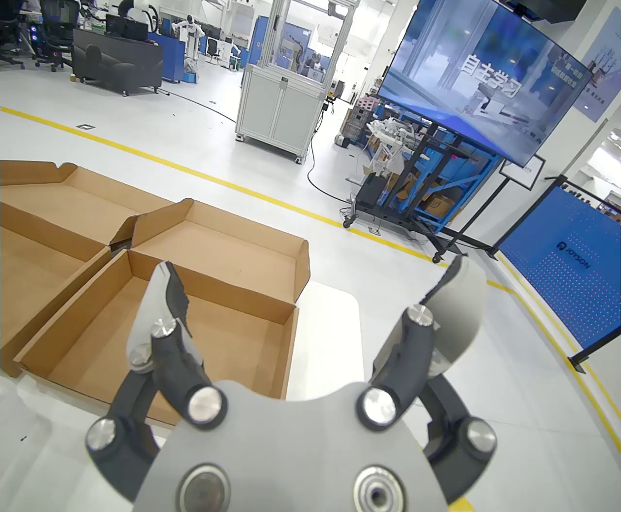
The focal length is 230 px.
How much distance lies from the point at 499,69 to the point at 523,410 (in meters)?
2.046

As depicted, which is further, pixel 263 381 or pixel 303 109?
pixel 303 109

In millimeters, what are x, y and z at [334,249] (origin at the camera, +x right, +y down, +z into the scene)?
(234, 30, 1688)

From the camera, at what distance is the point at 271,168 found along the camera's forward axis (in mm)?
2415

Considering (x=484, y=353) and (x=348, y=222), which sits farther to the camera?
(x=348, y=222)

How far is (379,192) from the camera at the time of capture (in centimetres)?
193.3

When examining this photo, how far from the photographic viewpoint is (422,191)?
1806 mm

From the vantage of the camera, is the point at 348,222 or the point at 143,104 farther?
the point at 143,104

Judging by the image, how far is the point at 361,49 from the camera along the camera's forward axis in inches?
180.28

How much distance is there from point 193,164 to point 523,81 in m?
2.484

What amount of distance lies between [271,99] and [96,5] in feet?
9.392

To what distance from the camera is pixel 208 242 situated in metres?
0.521

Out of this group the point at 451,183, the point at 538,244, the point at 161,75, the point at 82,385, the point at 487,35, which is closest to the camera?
the point at 82,385

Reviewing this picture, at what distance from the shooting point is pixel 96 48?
7.662 feet

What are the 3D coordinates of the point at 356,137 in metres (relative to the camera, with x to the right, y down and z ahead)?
(0.957, -1.859, 3.957)

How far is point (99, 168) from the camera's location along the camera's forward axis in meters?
1.544

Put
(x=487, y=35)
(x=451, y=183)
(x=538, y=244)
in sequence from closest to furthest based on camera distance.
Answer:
(x=487, y=35), (x=451, y=183), (x=538, y=244)

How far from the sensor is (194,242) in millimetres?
502

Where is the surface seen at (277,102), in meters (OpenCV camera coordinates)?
(-0.236, -1.447, 2.317)

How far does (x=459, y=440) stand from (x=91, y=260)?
0.485 m

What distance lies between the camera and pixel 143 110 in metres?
2.513

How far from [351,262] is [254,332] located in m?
1.280

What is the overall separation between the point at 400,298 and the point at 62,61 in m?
4.978
